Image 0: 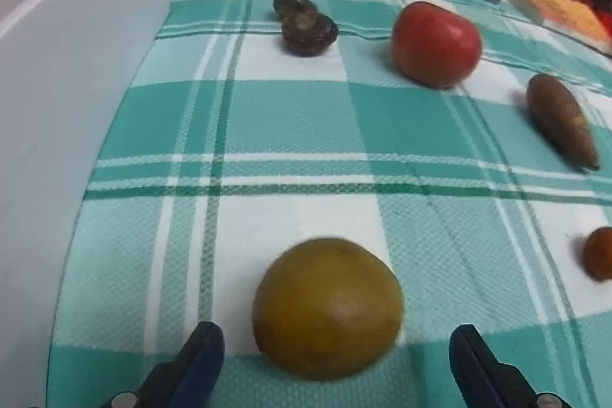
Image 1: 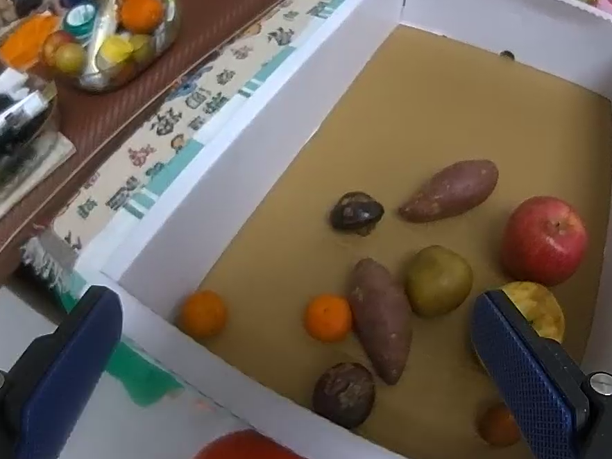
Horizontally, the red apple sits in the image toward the right.
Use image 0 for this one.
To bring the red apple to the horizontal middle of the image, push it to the left.
